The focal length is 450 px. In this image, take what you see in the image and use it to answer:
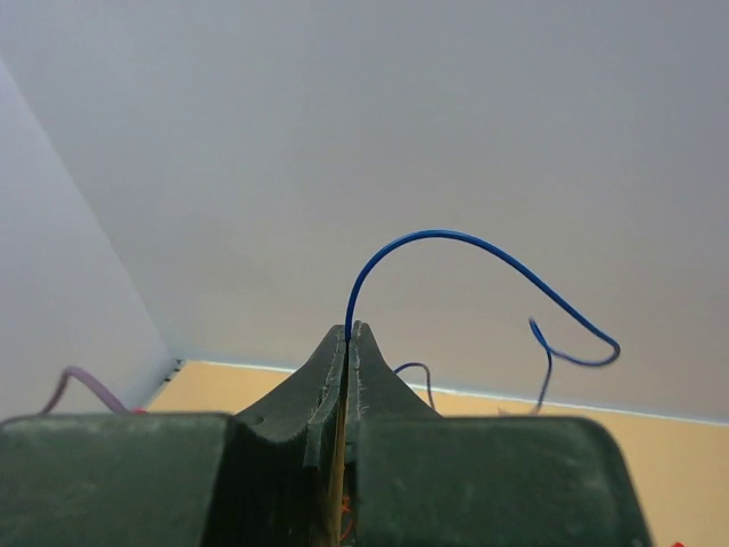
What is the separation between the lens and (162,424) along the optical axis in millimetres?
34

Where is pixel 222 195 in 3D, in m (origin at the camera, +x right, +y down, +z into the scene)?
(-0.226, -0.127, 0.706)

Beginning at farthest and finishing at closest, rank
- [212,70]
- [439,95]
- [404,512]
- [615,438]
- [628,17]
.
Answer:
[615,438]
[212,70]
[439,95]
[628,17]
[404,512]

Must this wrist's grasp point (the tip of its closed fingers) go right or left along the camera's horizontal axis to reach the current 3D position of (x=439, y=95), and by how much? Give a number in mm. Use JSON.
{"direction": "right", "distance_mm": 88}

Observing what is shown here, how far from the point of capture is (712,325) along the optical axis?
553mm

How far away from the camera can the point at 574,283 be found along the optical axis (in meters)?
0.586

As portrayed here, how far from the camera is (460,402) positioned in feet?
2.450

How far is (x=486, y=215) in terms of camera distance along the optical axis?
1.891ft

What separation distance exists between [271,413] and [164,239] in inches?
32.22

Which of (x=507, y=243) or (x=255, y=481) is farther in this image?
(x=507, y=243)

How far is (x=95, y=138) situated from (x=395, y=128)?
0.515m

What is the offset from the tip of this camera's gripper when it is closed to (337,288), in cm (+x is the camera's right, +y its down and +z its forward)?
(-4.2, 0.1, 58.6)

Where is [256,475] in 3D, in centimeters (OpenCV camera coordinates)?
(-1.0, 1.8, 4.0)

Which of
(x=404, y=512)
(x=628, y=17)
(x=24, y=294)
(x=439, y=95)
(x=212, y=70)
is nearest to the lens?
(x=404, y=512)

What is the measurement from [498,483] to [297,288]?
0.746m

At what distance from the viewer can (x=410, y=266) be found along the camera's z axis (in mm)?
661

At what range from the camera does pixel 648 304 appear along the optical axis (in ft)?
1.858

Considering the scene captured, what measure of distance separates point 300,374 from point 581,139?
0.491 metres

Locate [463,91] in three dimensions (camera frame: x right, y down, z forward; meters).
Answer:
(0.107, -0.206, 0.499)

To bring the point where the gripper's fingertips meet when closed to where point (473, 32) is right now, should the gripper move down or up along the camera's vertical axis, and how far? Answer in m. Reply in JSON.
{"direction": "up", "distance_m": 0.272}

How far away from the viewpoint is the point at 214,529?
1.20 inches

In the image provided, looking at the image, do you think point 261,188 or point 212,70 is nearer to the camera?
point 212,70

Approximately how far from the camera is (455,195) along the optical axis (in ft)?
1.887

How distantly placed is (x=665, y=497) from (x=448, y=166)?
495 mm

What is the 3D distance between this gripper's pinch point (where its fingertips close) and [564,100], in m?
0.438

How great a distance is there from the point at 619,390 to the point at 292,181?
0.566 metres

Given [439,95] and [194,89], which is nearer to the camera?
[439,95]
